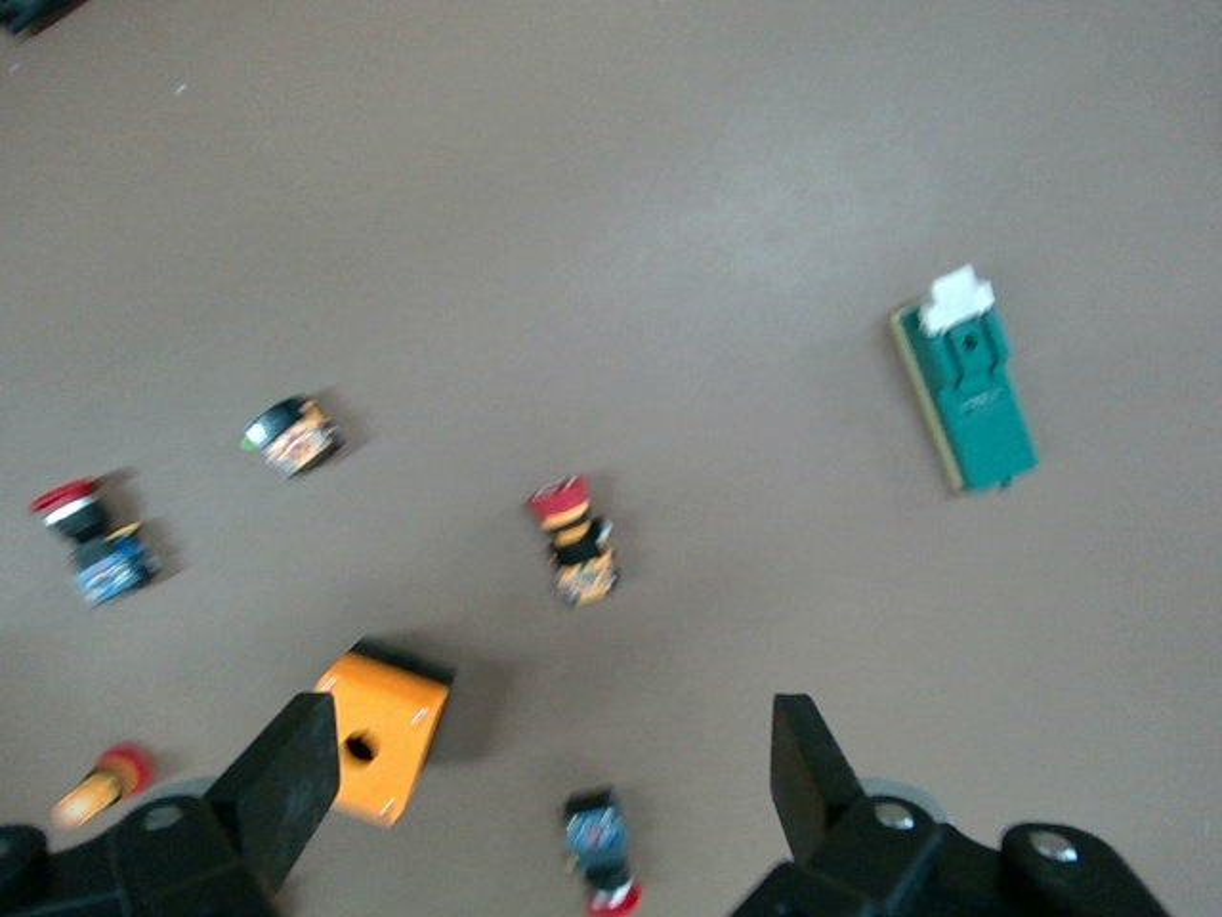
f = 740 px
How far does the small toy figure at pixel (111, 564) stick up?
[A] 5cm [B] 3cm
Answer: B
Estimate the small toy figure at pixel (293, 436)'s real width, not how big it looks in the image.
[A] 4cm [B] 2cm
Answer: A
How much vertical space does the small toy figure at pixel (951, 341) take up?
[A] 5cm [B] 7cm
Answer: A
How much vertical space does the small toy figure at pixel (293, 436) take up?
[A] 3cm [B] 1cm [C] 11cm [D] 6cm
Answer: A
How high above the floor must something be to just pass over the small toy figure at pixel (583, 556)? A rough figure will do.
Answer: 3cm.
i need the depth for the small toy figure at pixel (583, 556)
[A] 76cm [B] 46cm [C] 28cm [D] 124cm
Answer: B
